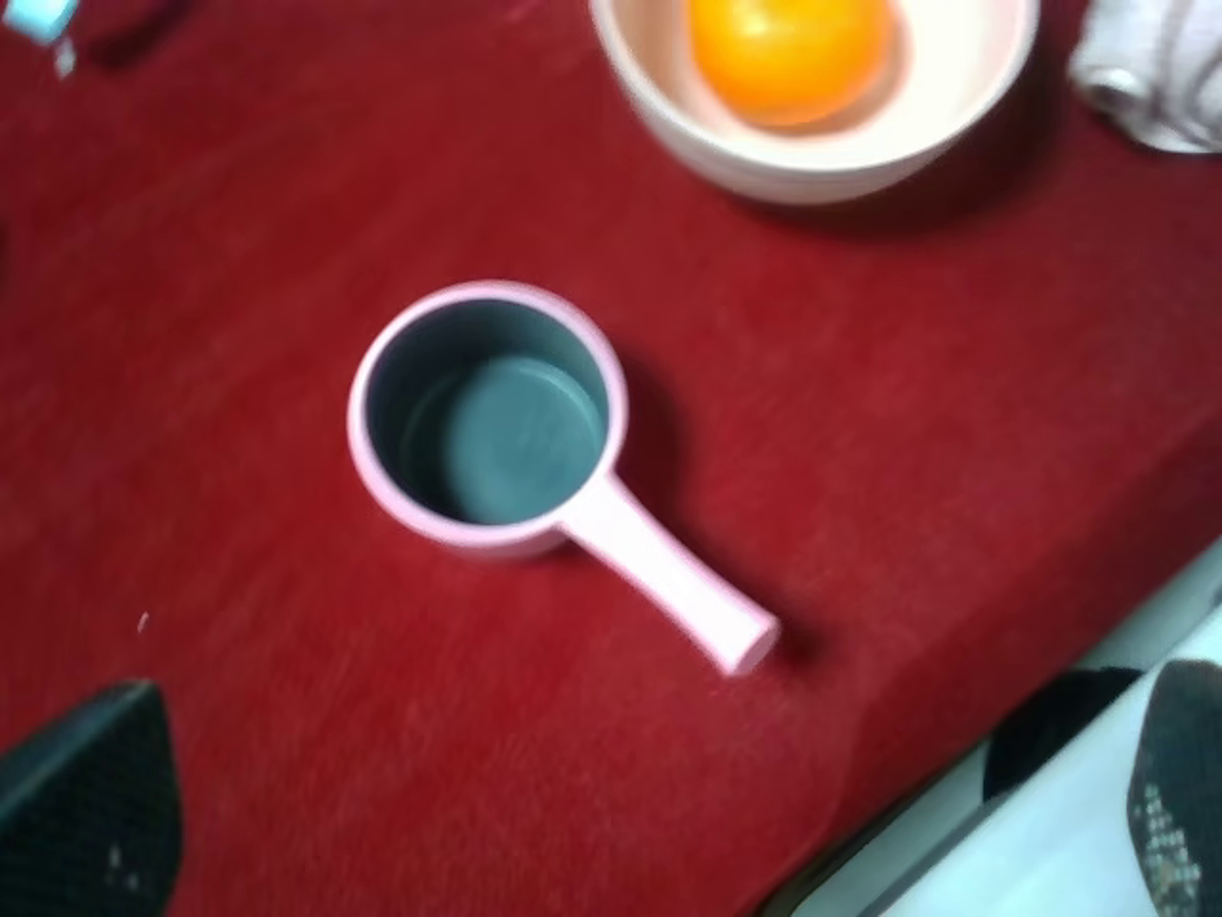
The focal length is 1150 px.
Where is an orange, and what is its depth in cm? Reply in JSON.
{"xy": [787, 62], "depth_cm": 41.1}
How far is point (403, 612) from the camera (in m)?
0.41
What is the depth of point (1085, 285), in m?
0.44
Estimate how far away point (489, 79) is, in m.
0.46
